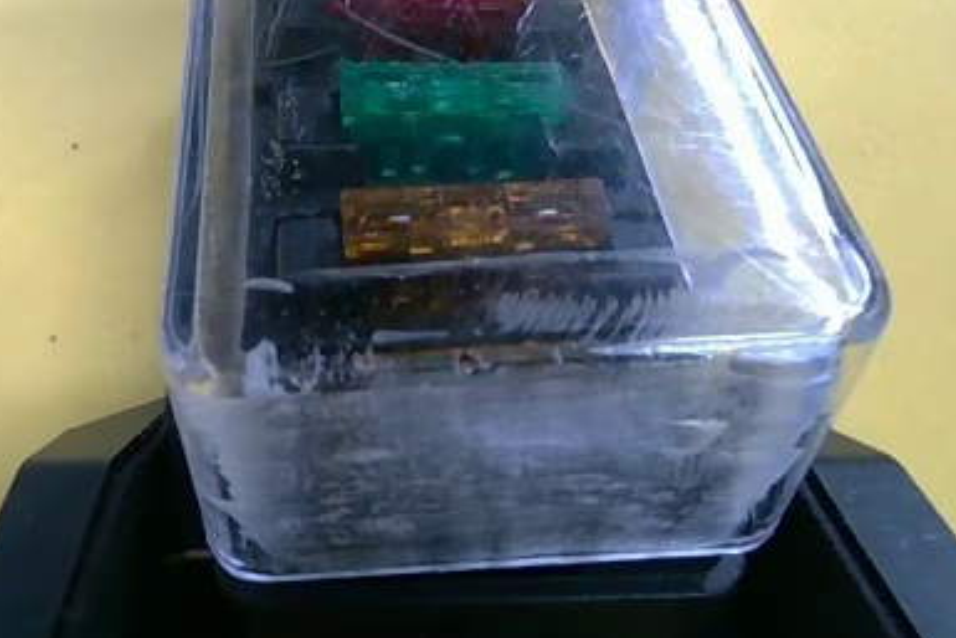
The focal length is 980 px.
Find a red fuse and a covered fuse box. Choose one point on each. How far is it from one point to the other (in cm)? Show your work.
Red fuse: at (453, 6), depth ≈ 8.8 cm
Covered fuse box: at (530, 294), depth ≈ 6.0 cm
Offset across the image ≈ 2.8 cm
Depth offset = 8.8 − 6.0 = 2.8 cm
Straight-line distance = √(offset across the image² + depth offset²) = √(2.8² + 2.8²) = 4.0 cm
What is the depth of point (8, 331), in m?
0.12
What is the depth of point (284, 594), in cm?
6.8
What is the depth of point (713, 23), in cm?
8.2
